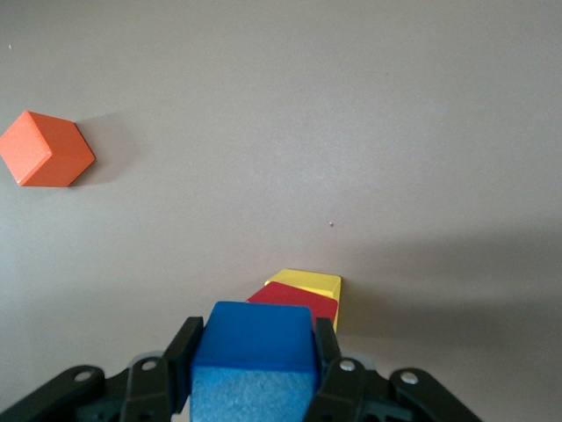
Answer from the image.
Q1. What depth does the camera see point x=544, y=90 at?
(a) 9 inches
(b) 4 inches
(c) 6 inches
A1. a

Q2. Please determine whether point x=268, y=98 is closer to the camera than point x=507, y=266.
(a) Yes
(b) No
A2. b

Q3. I need to know: is point x=320, y=213 over 5.5 inches from the camera?
(a) Yes
(b) No
A3. a

Q4. Which one's further back, point x=268, y=235 or point x=103, y=264?
(a) point x=268, y=235
(b) point x=103, y=264
A4. b

Q5. camera to point x=162, y=134 distance pls
(a) 7 inches
(b) 12 inches
(c) 22 inches
A5. b

